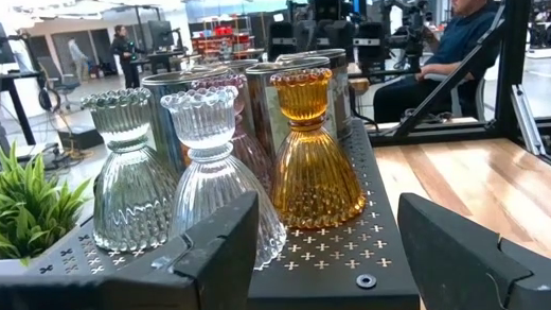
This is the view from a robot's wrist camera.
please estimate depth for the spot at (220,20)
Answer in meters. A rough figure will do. 3.66
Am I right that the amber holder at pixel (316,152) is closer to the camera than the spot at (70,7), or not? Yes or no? yes
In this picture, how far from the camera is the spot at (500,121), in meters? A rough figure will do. 0.66
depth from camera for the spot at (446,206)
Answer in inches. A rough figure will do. 18
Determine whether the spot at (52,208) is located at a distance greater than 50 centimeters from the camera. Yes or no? no
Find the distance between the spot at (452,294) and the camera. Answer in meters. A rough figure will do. 0.07
